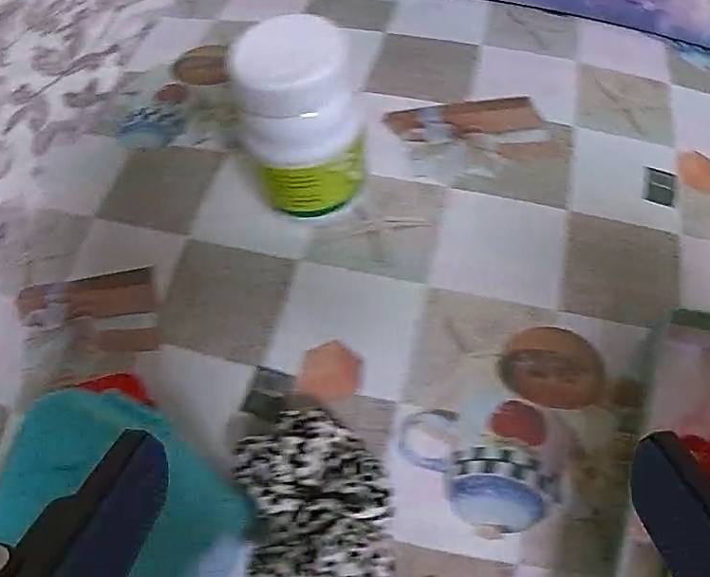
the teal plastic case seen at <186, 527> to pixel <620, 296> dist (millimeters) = 227
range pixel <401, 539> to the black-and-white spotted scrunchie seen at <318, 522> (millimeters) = 43
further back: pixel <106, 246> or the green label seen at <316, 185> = pixel <106, 246>
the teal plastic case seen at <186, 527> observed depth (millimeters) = 164
